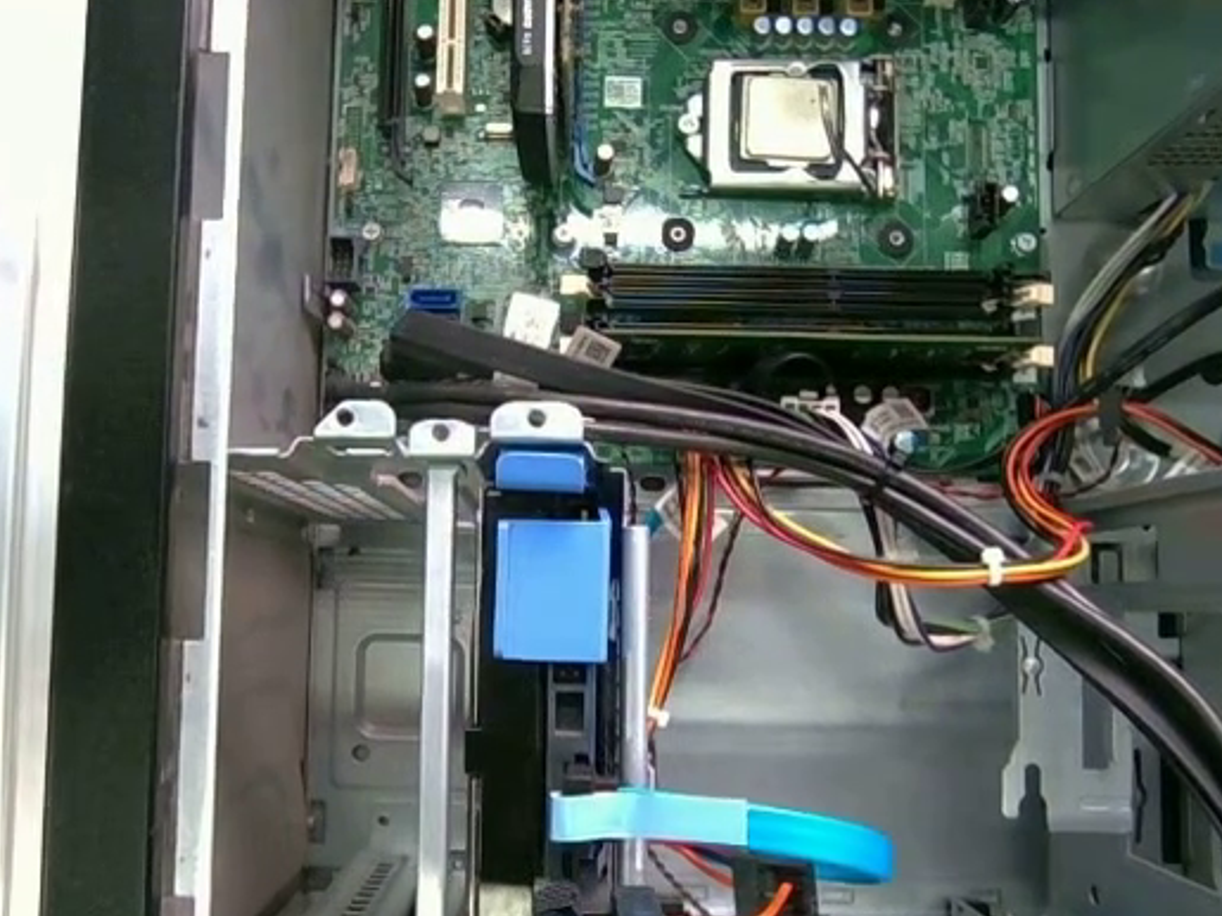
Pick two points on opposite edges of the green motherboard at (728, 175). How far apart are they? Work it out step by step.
True size ≈ 24.4 cm
Edge pixels: (333, 175), (1038, 175)
Size in the image = 1038 − 333 = 705 px
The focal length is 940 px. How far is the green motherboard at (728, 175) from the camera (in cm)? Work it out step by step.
Depth = focal length × true size ÷ size in the image = 940 × 24.4 ÷ 705 = 32.5 cm
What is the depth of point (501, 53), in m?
0.326
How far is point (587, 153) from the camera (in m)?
0.321
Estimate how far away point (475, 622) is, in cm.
18.1
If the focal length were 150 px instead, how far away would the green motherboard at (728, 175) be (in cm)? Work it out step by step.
Depth = focal length × true size ÷ size in the image = 150 × 24.4 ÷ 705 = 5.2 cm
